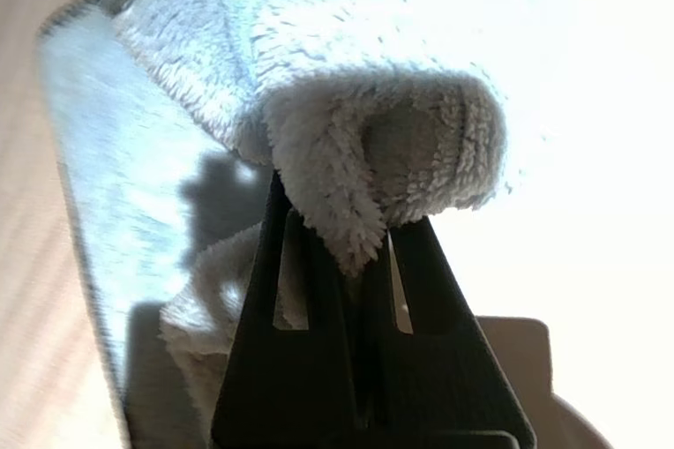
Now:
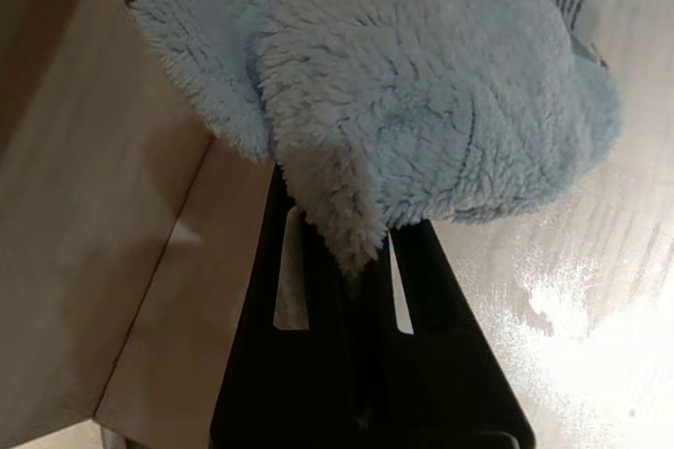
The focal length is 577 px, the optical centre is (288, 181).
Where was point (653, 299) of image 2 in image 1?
[58, 353]
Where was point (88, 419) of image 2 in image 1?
out of view
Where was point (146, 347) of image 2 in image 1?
out of view
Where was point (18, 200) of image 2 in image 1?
out of view
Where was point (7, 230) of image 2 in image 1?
out of view
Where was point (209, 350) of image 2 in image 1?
out of view
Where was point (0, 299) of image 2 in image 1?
out of view
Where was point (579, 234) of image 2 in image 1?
out of view
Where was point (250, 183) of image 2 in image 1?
out of view
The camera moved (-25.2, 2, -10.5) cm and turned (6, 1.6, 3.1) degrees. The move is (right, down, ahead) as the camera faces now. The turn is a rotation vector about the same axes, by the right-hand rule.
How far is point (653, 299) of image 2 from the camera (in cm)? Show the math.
Same point in image 1: (58, 353)
Lens distortion: small
Corrected for the turn = (58, 353) rotated by (-6, -1.6, -3.1) degrees = (41, 437)
Parallax in x = 41 - 653 = -612 px
Pixels from centre = 41 - 288 = -247 px
Depth = (focal length × move right - pixels from centre × move ahead) / parallax = (577 × (-25.2) - (-247) × (-10.5)) / (-612) = (-14540.4 - 2593.5) / (-612) = -17133.9 / (-612) = 28.0 cm
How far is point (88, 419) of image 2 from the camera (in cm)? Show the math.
Same point in image 1: out of view, so can't triangulate
Depth by eye ≈ 29.8 cm
